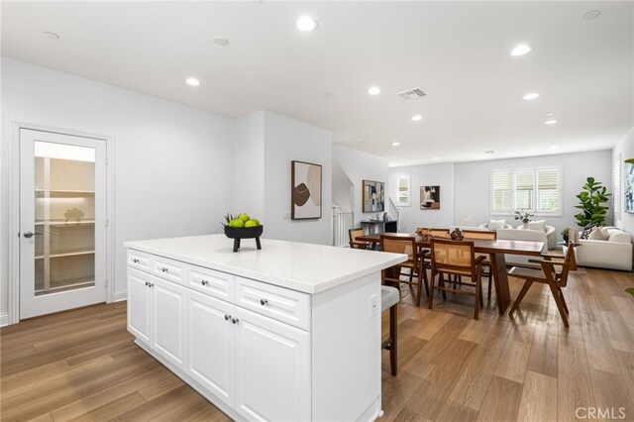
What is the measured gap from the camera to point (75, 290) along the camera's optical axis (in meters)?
3.66

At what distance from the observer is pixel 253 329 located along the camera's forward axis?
162 centimetres

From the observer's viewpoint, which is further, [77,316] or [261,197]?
[261,197]

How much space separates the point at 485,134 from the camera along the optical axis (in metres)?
6.26

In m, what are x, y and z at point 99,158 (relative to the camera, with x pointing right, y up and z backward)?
(-2.66, 0.65, -3.80)

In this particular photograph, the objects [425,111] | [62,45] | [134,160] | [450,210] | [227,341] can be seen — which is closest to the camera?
[227,341]

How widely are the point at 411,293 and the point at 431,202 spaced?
7.26m

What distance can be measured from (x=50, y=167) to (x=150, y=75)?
1.52 metres

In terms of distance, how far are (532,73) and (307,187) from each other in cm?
343

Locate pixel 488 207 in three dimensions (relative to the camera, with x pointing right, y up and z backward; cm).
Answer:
(549, 11, -992)

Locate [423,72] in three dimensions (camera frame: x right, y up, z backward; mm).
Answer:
(1171, 1520, -3418)

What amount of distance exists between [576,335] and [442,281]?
4.89 ft

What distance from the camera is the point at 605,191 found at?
8.06 meters

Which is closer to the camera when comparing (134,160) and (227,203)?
(134,160)

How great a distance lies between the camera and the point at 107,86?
12.6ft

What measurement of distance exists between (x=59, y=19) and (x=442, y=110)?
180 inches

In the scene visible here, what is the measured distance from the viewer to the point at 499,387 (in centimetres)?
211

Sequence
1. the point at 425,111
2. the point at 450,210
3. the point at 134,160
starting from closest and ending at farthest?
1. the point at 134,160
2. the point at 425,111
3. the point at 450,210

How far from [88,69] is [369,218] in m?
6.78

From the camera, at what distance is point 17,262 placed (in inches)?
128

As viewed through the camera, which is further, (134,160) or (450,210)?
(450,210)

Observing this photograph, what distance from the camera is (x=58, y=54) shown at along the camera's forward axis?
3094 mm

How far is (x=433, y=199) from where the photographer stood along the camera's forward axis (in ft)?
35.7
